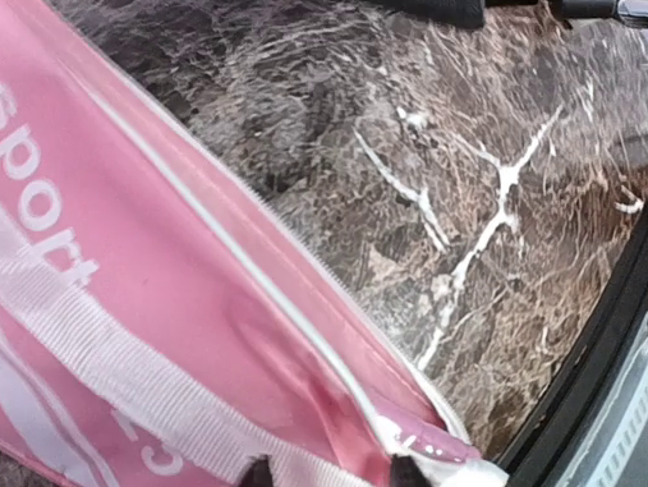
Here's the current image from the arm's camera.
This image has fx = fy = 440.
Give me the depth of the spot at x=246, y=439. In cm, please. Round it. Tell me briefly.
Approximately 12cm.
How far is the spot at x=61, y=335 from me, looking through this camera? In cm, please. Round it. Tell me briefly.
Somewhere near 11cm.
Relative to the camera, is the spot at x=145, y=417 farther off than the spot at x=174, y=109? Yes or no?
No.
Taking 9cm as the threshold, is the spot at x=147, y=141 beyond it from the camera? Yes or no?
Yes.
